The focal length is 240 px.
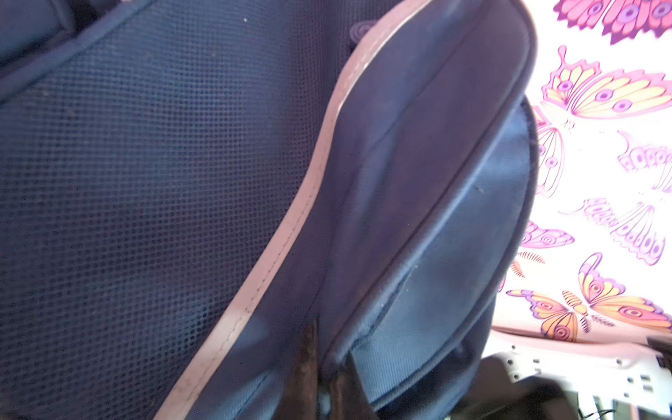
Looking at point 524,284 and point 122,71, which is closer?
point 122,71

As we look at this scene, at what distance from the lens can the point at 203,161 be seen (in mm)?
91

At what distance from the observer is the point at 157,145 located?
8.4cm

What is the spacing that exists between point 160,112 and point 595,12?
67.5cm

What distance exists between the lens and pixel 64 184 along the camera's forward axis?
0.073 metres

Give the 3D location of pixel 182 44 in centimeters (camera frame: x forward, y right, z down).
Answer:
(8.7, -5.2, -5.6)

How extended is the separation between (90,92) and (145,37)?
0.99 inches

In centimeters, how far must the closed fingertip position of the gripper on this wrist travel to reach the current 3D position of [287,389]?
2.9

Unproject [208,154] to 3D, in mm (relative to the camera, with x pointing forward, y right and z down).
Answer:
(91, -44, -18)

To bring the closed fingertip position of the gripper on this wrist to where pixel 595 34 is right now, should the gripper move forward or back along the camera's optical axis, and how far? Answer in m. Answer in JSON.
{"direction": "forward", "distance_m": 0.318}

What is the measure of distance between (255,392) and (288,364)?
0.018 m

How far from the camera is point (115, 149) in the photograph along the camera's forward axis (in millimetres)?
78

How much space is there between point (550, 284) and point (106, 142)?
0.814 meters

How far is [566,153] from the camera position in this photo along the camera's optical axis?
18.91 inches

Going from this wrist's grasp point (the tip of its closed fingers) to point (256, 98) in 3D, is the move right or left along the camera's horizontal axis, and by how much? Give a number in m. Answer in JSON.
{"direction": "left", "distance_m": 0.026}

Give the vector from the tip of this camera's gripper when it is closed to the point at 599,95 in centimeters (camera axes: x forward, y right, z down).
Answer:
(33.8, 50.8, -23.8)

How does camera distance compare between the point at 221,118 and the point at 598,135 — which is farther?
the point at 598,135

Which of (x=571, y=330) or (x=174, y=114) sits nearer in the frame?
(x=174, y=114)

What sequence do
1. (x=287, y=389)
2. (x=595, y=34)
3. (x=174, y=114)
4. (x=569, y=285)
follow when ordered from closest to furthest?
1. (x=287, y=389)
2. (x=174, y=114)
3. (x=595, y=34)
4. (x=569, y=285)

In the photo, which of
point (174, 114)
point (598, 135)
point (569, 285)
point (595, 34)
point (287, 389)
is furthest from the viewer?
point (569, 285)

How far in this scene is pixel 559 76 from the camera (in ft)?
1.477

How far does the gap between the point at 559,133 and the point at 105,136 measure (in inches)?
27.15

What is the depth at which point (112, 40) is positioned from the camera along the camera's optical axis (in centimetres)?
7.7

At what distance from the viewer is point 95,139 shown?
0.250 ft

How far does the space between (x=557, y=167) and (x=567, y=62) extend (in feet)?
0.614

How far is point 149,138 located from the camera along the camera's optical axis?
8.3 cm

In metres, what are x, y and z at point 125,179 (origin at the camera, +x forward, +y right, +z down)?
(0.080, -0.067, -0.008)
